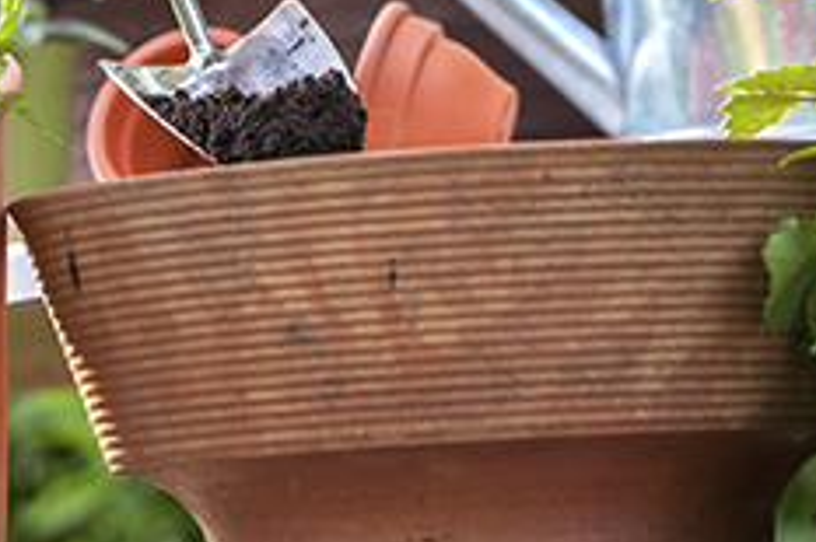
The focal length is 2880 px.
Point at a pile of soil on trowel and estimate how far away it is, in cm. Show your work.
Pixel: (271, 120)
Edges: (152, 110), (362, 117)
Size in the image = √((362 - 152)² + (117 - 110)²) = 210 px
Real size ≈ 9.5 cm
Distance = focal length · real size / size in the image = 2880 · 9.5 / 210 = 130.3 cm
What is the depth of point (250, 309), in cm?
113.4
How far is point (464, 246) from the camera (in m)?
1.110
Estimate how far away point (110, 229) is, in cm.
116.9
